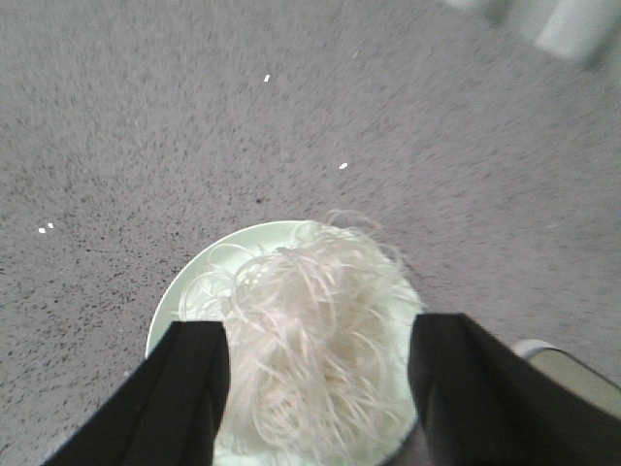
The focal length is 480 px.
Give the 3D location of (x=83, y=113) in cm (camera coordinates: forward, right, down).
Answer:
(44.0, -20.4, -9.9)

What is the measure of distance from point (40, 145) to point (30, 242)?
0.324 ft

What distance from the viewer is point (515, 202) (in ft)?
1.33

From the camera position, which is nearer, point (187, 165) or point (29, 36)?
point (187, 165)

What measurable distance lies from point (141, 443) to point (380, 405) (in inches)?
8.77

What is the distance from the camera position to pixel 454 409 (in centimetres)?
8.1

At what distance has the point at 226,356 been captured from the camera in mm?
109

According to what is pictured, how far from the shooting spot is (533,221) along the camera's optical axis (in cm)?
39.7

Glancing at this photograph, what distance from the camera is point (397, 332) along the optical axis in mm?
318

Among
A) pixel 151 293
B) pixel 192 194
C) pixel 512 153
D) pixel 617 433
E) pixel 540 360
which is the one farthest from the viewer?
pixel 512 153

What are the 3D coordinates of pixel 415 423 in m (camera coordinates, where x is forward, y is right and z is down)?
(0.299, 0.067, 0.125)

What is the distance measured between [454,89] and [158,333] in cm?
35.9

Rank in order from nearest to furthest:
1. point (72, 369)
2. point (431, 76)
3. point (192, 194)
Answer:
point (72, 369) < point (192, 194) < point (431, 76)

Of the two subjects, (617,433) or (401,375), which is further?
(401,375)

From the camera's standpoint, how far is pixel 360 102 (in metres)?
0.46

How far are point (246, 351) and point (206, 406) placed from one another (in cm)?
16.5

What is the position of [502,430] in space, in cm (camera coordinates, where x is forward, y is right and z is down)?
(7.6, 3.1, 3.3)

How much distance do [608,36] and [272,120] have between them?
35.6 centimetres

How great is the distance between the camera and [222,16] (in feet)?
1.72

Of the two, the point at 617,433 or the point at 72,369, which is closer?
the point at 617,433

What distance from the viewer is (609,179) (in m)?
0.43

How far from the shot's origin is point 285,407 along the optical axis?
0.826ft

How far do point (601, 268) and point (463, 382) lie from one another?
352 mm
